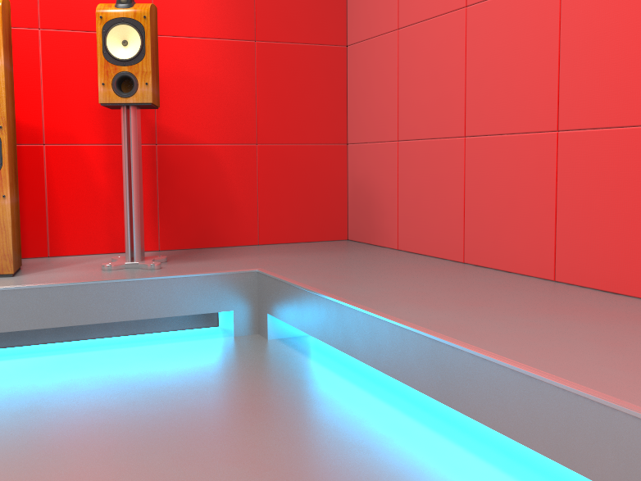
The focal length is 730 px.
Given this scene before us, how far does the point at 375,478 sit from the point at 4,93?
75.6 inches

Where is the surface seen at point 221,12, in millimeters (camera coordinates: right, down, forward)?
(-470, -1085, 3425)

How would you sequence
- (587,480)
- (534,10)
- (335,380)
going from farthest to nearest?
1. (534,10)
2. (335,380)
3. (587,480)

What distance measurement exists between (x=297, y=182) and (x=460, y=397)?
2.18m

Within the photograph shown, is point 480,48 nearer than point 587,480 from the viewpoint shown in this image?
No

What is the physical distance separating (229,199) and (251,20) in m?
0.88

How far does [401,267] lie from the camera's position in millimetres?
2827

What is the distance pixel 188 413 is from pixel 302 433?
13.3 inches

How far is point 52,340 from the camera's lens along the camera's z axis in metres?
2.67

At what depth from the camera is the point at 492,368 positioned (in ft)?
5.01

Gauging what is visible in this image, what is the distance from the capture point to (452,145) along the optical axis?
2951mm

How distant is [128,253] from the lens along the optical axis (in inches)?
112

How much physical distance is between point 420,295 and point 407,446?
0.63m

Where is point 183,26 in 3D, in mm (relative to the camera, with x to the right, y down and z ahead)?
(-641, -1000, 3353)

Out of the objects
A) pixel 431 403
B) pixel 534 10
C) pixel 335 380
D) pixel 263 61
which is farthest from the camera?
pixel 263 61

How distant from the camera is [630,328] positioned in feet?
5.90

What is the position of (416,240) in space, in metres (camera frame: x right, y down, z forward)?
(0.42, 0.00, 3.23)

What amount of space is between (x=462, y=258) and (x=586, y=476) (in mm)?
1667

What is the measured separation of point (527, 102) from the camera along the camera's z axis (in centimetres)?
255

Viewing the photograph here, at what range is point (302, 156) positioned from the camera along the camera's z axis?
3674 mm

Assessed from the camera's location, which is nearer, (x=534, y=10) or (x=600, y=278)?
(x=600, y=278)

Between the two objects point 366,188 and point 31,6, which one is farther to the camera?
point 366,188

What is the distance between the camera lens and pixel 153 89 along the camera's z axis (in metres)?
2.79
